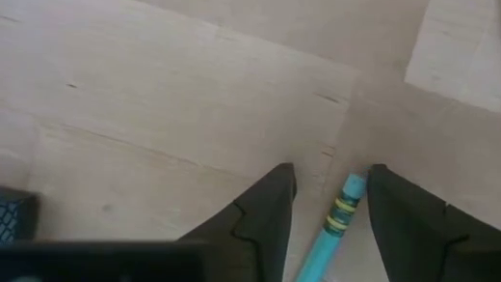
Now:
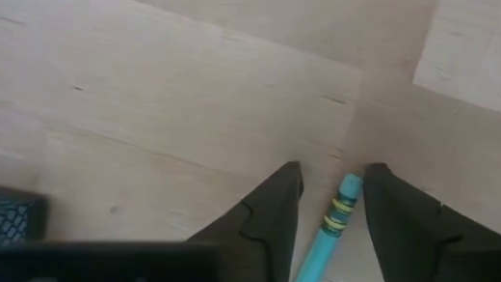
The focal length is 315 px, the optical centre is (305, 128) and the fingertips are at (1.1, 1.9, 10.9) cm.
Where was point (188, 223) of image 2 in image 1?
[181, 222]
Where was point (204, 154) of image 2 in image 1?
[199, 153]
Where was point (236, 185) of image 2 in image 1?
[231, 185]
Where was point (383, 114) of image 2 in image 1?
[377, 112]
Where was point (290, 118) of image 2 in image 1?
[285, 118]
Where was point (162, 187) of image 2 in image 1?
[156, 186]
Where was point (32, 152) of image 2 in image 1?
[23, 149]
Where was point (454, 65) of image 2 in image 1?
[445, 63]
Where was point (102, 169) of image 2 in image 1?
[95, 168]
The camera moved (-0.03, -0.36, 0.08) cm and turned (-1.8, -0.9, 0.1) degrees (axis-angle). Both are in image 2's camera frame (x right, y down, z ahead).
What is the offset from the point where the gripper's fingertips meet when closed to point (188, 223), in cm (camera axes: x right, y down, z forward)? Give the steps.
In image 1: (181, 222)
Lens distortion: small
Without the rotation = (181, 222) rotated by (1.8, 0.9, -0.1) degrees = (188, 211)
Parallax in y = 211 − 223 = -12 px
Pixels from centre = 211 − 128 = 83 px
Depth = (focal length × move down − pixels from centre × move ahead) ÷ parallax = (315 × (-0.36) − 83 × 0.08) ÷ (-12) = (-113.4 − 6.64) ÷ (-12) = -120.04 ÷ (-12) = 10.0 cm
Right of the camera = (x − centre x) × depth ÷ focal length = (188 − 305) × 10.0 ÷ 315 = -3.7 cm
Down from the camera = (y − centre y) × depth ÷ focal length = (223 − 128) × 10.0 ÷ 315 = 3.0 cm
Offset = (right, down, depth) − fingertips = (-3.7, 3.0, 10.0) − (1.1, 1.9, 10.9) = (-4.8, 1.1, -0.9) cm
Between the fingers? maybe
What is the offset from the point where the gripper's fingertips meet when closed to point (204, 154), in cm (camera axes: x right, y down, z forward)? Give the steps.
In image 1: (199, 153)
Lens distortion: small, but the point shifts too little to triangulate reliably
Depth ≈ 9.9 cm
Right of the camera = (x − centre x) × depth ÷ focal length = (204 − 305) × 9.9 ÷ 315 = -3.2 cm
Down from the camera = (y − centre y) × depth ÷ focal length = (154 − 128) × 9.9 ÷ 315 = 0.8 cm
Offset = (right, down, depth) − fingertips = (-3.2, 0.8, 9.9) − (1.1, 1.9, 10.9) = (-4.3, -1.1, -1.0) cm
Between the fingers? maybe
